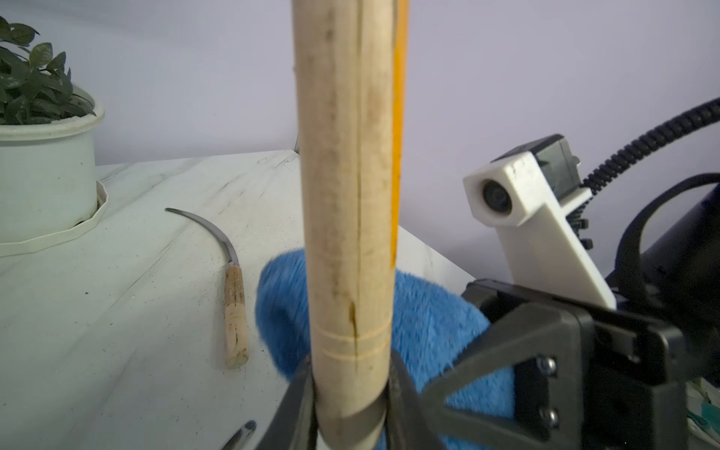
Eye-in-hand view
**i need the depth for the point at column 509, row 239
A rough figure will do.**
15 cm.

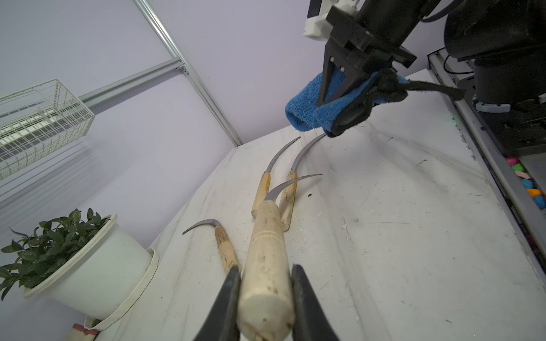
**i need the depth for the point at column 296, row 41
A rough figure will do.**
59 cm.

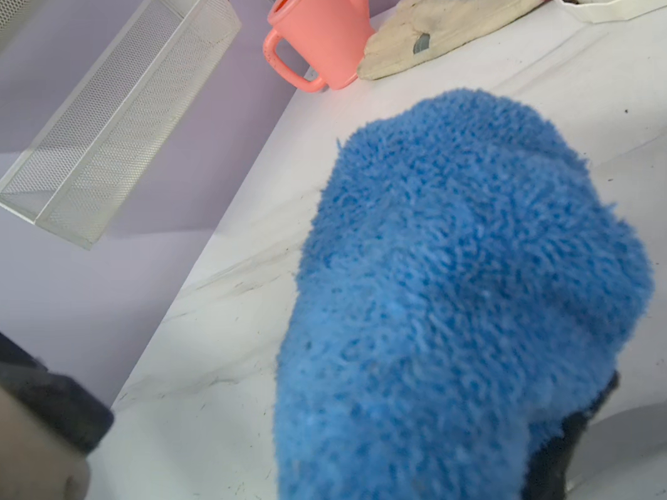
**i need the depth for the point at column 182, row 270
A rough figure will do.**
68 cm.

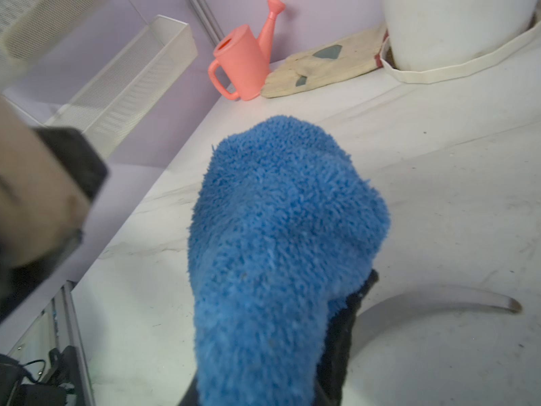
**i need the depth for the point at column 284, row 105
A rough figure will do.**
46 cm.

